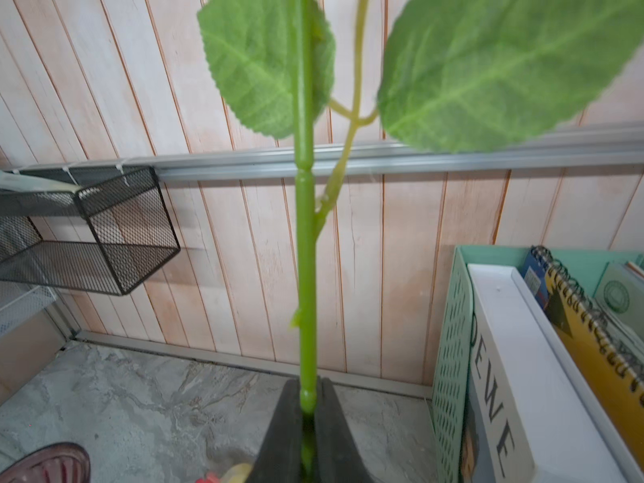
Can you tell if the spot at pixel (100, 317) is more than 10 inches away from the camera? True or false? True
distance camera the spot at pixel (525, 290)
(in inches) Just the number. 10.1
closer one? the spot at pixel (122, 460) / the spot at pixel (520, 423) spot at pixel (520, 423)
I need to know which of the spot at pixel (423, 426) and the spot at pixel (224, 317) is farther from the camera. spot at pixel (224, 317)
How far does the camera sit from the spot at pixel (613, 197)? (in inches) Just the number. 11.7
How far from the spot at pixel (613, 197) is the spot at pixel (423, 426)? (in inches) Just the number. 14.6
